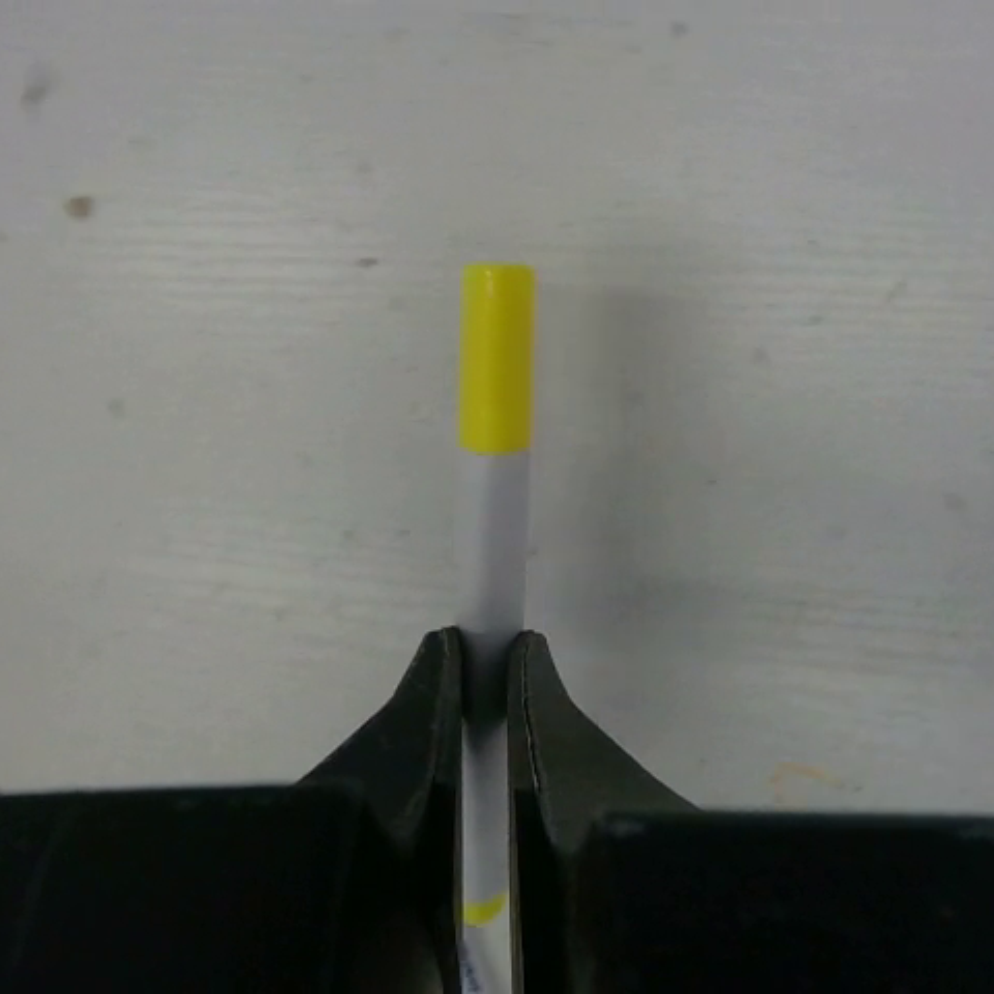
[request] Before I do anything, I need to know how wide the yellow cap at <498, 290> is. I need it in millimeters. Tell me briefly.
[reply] From the image, the width of the yellow cap at <498, 290> is estimated at 11 millimeters.
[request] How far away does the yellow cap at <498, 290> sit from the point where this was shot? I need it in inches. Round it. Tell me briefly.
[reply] The depth of the yellow cap at <498, 290> is 5 inches.
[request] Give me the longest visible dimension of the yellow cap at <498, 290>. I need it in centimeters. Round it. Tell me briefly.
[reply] The longest measurement of the yellow cap at <498, 290> is around 3 centimeters.
